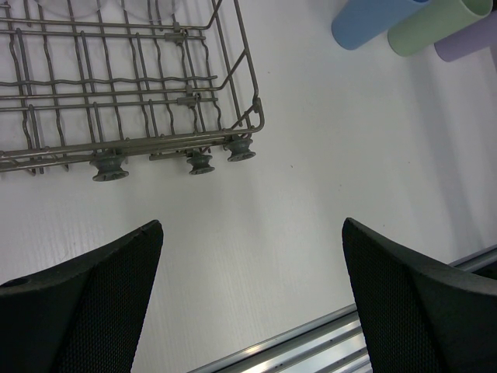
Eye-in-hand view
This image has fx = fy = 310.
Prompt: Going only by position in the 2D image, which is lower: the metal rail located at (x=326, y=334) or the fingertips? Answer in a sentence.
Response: The metal rail located at (x=326, y=334) is lower in the 2D image.

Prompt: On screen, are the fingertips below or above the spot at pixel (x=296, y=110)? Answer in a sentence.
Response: In the frame, the fingertips are below the spot at pixel (x=296, y=110).

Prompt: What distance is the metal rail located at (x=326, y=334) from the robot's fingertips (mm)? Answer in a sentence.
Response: Measured at the fingertips, my distance to the metal rail located at (x=326, y=334) is 321 millimetres.

